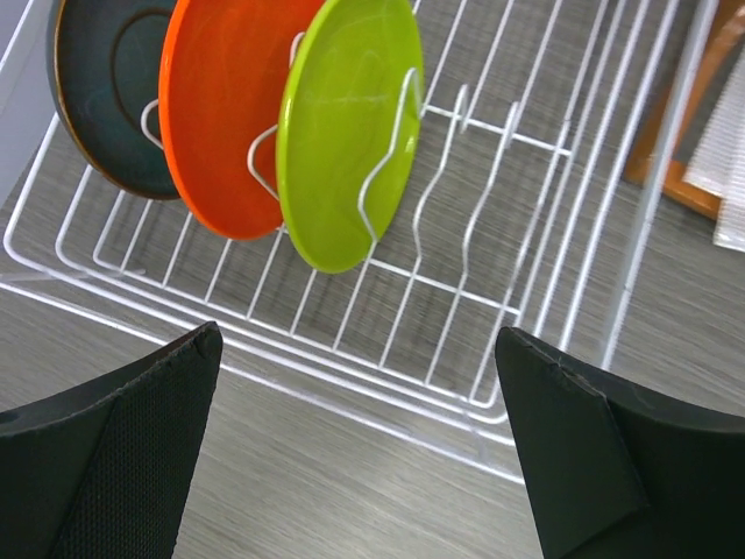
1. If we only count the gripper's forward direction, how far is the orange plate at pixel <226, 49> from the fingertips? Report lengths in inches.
About 5.4 inches.
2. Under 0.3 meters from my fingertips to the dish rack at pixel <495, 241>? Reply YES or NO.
YES
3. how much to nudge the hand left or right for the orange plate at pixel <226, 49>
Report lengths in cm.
About 6.4 centimeters left, I think.
